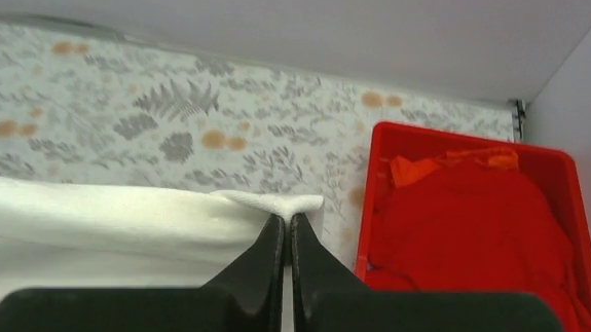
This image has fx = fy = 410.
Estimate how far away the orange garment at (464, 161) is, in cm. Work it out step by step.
True size ≈ 17.9 cm
Opposite edges: (391, 173), (517, 154)
Apparent size = √((517 − 391)² + (173 − 154)²) = 127 px
Depth = focal length × true size ÷ apparent size = 410 × 17.9 ÷ 127 = 57.8 cm
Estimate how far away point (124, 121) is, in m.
0.695
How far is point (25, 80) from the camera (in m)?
0.740
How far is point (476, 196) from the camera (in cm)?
55.3
